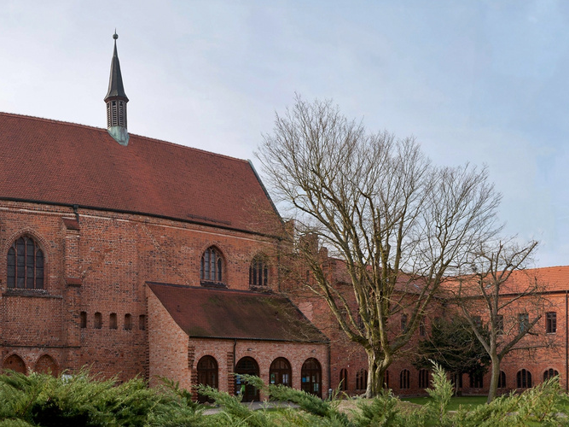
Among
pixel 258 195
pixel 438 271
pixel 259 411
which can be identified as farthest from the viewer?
pixel 258 195

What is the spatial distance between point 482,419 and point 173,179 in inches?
1584

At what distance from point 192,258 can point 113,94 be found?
29.1 feet

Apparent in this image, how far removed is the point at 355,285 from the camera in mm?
34128

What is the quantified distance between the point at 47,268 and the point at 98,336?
135 inches

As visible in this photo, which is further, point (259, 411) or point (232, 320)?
point (232, 320)

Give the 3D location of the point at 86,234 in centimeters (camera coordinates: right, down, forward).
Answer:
(-805, 86, 3950)

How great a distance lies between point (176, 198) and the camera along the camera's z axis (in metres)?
43.7

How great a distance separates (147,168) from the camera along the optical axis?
44.0 metres

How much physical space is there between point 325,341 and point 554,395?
37.4 m

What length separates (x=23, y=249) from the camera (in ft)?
126

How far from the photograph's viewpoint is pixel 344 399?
7395 millimetres

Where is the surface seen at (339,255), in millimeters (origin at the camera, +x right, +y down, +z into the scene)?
(2034, 1548, 34461)

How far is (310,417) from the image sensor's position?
5201 mm

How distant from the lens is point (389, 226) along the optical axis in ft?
111

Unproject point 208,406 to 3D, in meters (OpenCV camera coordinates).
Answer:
(-0.59, 1.51, 7.45)

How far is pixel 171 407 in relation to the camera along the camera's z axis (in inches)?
292

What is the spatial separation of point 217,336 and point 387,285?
8257 mm

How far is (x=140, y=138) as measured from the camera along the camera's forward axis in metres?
45.6

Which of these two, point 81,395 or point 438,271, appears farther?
point 438,271

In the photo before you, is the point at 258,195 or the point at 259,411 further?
the point at 258,195

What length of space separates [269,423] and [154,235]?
36.7 metres

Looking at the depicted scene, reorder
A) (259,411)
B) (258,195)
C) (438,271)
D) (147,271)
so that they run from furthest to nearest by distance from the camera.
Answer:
1. (258,195)
2. (147,271)
3. (438,271)
4. (259,411)
